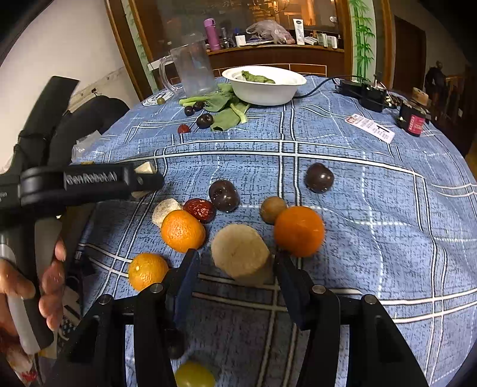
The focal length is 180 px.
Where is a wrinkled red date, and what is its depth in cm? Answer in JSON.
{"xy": [200, 210], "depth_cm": 15.0}
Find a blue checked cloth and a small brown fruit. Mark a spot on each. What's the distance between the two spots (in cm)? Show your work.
Blue checked cloth: at (373, 184), depth ≈ 14.5 cm
Small brown fruit: at (272, 209), depth ≈ 13.7 cm
Difference across the image ≈ 11.2 cm
Depth difference = 14.5 - 13.7 = 0.8 cm
Total distance = √(difference across the image² + depth difference²) = √(11.2² + 0.8²) = 11.2 cm
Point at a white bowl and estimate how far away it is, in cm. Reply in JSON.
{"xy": [265, 89], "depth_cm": 23.9}
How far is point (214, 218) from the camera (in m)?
0.160
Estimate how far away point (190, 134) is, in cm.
24.7
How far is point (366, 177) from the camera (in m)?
0.148
